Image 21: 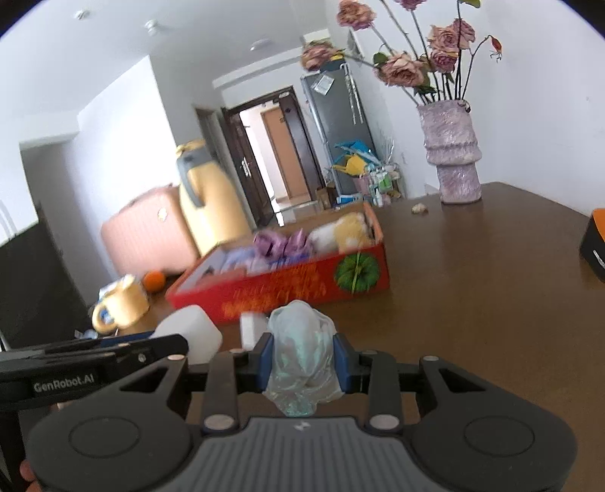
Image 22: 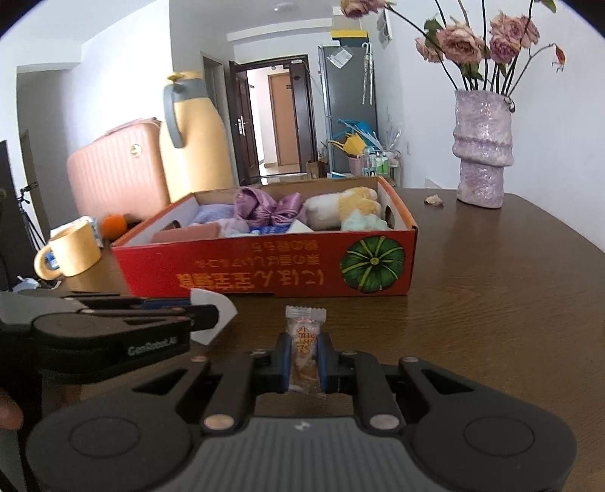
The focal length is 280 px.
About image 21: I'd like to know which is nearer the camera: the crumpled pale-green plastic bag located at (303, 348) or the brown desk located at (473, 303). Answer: the crumpled pale-green plastic bag
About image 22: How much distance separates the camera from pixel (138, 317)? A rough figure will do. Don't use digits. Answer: five inches
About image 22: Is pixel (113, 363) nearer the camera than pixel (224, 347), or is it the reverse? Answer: pixel (113, 363)
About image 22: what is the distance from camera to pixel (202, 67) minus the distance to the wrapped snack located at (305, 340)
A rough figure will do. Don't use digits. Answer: ninety-nine inches
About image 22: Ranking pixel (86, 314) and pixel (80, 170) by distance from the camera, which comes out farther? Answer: pixel (80, 170)
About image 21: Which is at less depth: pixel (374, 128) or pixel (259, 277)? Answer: pixel (259, 277)
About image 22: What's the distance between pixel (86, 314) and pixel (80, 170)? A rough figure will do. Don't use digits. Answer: twenty-six inches
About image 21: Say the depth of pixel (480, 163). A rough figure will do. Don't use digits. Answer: twenty-nine inches
